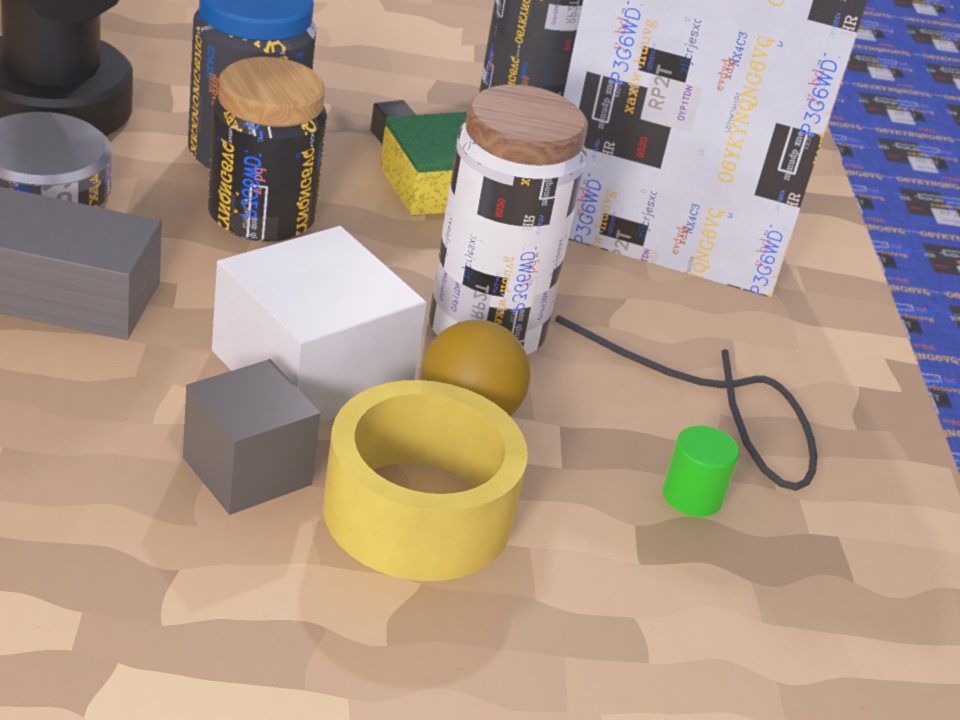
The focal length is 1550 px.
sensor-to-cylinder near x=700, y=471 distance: 815 millimeters
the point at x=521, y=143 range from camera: 826 millimeters
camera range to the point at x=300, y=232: 983 millimeters
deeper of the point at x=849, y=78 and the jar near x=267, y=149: The point at x=849, y=78
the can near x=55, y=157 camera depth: 956 millimeters
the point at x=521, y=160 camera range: 832 millimeters
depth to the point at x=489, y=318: 891 millimeters
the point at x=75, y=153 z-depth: 963 millimeters
